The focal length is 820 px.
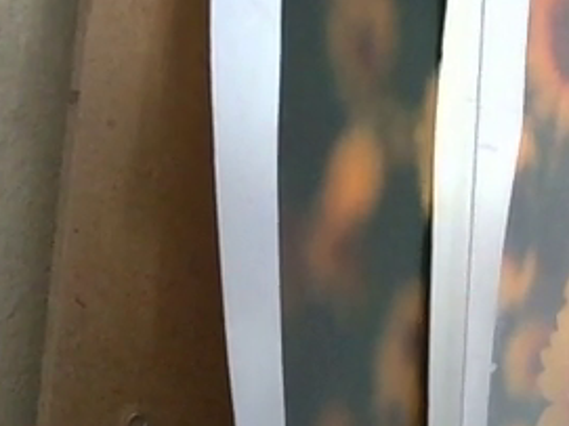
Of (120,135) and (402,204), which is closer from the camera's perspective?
(120,135)

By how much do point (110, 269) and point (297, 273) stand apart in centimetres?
3.4

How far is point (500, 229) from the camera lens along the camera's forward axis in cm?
17.7

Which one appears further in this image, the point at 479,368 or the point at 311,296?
the point at 479,368

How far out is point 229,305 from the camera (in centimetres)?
11.7

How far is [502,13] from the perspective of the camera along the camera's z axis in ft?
0.562

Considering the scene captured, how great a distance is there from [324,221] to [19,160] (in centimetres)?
5.1

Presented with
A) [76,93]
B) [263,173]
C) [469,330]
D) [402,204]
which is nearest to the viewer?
[76,93]

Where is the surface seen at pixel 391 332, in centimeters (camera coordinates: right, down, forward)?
(2.0, 2.2, 14.8)

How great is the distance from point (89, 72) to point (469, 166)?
8.8cm

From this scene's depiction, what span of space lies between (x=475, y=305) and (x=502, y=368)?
0.070 ft

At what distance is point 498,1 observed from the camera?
0.170 m

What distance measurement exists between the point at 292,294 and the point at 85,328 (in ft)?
0.123

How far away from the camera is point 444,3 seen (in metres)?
0.155

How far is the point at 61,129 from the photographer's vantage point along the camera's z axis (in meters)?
0.103

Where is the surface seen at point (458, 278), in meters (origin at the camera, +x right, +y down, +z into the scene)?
(0.035, 0.013, 0.165)

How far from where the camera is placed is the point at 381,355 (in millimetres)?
146

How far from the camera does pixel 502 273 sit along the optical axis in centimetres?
17.9

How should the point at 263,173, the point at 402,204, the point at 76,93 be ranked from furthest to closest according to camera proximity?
the point at 402,204 > the point at 263,173 > the point at 76,93

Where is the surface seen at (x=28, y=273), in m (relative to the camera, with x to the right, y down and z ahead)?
(-0.031, 0.007, 0.100)

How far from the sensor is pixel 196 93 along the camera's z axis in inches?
4.40

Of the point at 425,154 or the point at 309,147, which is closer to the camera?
the point at 309,147
